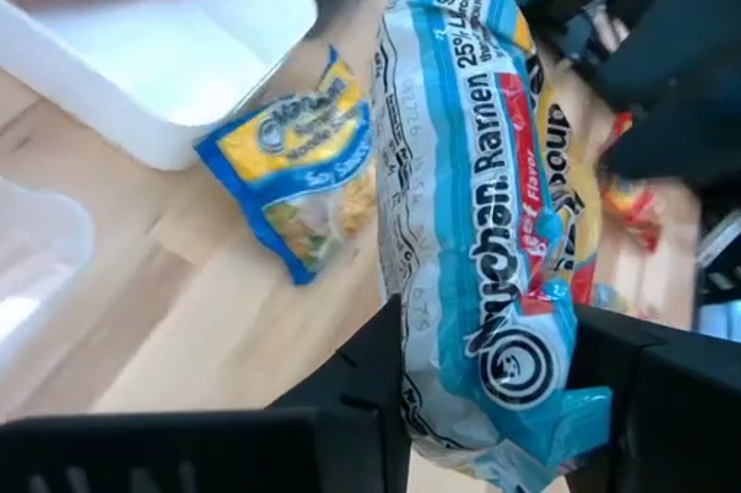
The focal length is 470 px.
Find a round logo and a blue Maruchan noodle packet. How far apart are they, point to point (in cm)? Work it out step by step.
Round logo: pixel (518, 369), depth ≈ 7.1 cm
Blue Maruchan noodle packet: pixel (286, 157), depth ≈ 29.7 cm
Offset across the image ≈ 12.5 cm
Depth offset = 29.7 - 7.1 = 22.6 cm
Total distance = sqrt(offset across the image^2 + depth offset^2) = sqrt(12.5^2 + 22.6^2) = 25.8 cm
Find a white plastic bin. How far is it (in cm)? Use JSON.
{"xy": [151, 63], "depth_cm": 31.3}
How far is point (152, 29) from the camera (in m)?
0.321
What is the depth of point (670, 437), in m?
0.056
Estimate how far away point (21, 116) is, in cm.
26.4
